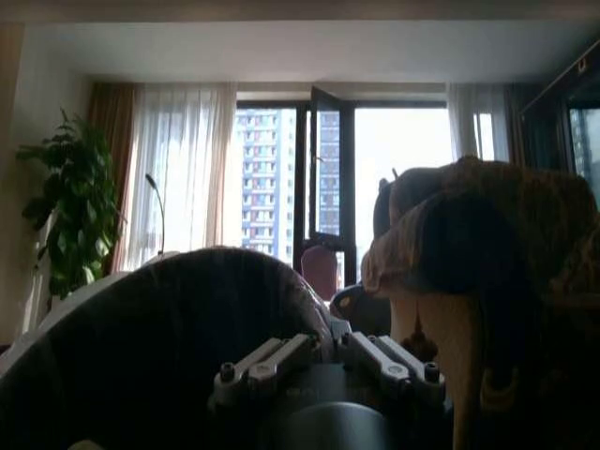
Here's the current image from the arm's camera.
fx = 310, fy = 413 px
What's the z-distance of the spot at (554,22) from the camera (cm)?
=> 263.7
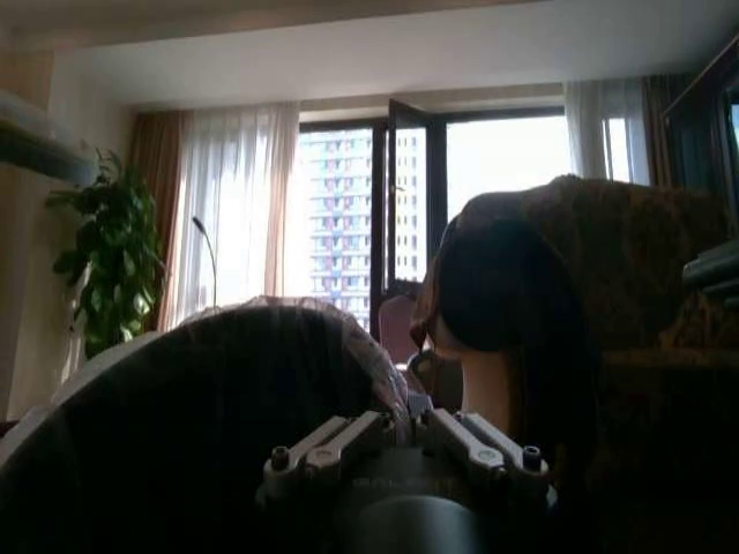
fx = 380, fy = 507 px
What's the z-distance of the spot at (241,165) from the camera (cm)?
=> 376.7
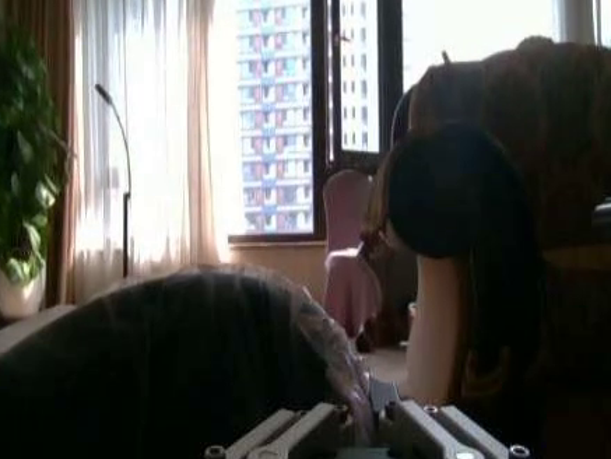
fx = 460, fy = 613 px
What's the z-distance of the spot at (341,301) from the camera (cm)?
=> 296.3
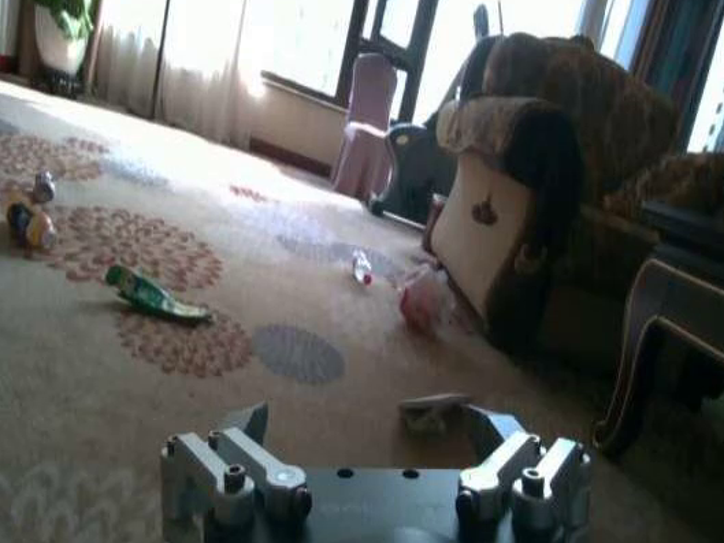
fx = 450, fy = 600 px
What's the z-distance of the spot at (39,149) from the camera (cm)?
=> 180.9
